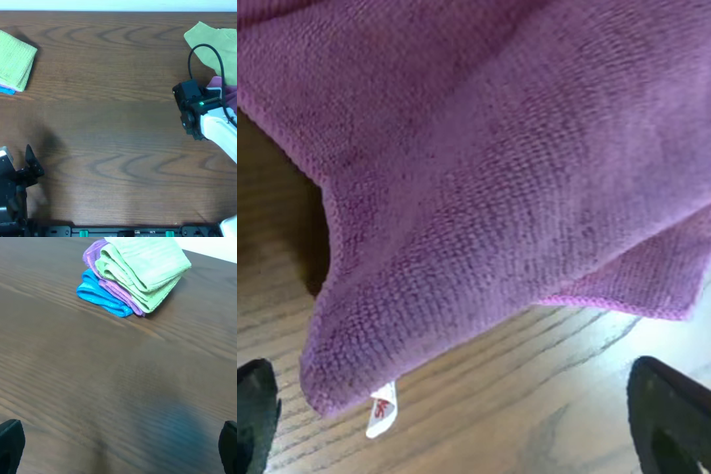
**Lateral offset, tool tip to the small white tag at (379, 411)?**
Left by 0.024 m.

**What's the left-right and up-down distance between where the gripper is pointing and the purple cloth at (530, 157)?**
Right by 0.018 m, up by 0.048 m.

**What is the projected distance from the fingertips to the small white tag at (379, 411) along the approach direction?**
0.041 m.

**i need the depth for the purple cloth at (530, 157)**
0.090 m.

